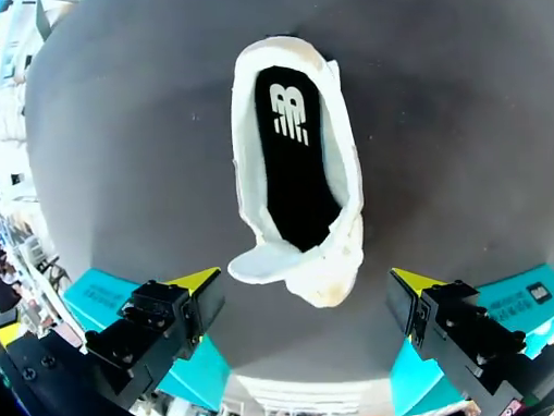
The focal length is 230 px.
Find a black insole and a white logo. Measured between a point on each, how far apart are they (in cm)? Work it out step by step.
Black insole: pixel (287, 155), depth ≈ 21.1 cm
White logo: pixel (287, 100), depth ≈ 19.3 cm
Offset across the image ≈ 4.7 cm
Depth offset = 21.1 - 19.3 = 1.8 cm
Total distance = √(offset across the image² + depth offset²) = √(4.7² + 1.8²) = 5.0 cm
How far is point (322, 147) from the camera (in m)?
0.205
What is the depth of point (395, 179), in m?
0.251
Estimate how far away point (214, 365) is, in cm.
37.5
